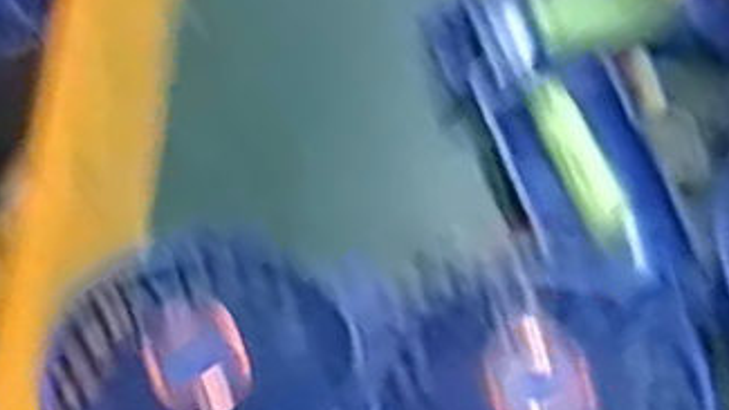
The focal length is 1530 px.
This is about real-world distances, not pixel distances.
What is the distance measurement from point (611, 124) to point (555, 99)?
19mm

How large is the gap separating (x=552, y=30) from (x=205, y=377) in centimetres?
18.1

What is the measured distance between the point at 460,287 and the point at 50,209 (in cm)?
15.1

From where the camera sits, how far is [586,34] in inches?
19.77

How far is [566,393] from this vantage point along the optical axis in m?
0.396

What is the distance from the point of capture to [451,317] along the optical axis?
1.375 feet

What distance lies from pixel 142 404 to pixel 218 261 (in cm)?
4.9

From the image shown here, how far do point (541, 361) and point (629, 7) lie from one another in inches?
5.74

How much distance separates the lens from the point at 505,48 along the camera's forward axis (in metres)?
0.505

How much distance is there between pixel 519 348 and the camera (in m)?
0.405

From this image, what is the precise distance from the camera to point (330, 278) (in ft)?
1.377

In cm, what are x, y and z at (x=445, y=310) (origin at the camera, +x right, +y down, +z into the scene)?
(2.2, 2.9, 42.1)

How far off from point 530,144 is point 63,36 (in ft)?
0.573

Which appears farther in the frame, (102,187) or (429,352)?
(102,187)

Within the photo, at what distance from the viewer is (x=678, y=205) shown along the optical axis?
469mm

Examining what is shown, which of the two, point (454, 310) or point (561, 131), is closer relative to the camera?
point (454, 310)

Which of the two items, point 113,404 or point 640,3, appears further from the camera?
point 640,3

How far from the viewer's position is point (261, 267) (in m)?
0.424

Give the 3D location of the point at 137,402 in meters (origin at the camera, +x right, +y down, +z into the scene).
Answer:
(-0.060, 0.052, 0.402)

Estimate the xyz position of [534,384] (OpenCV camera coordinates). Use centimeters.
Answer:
(4.4, 4.6, 39.8)

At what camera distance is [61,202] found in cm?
49.9
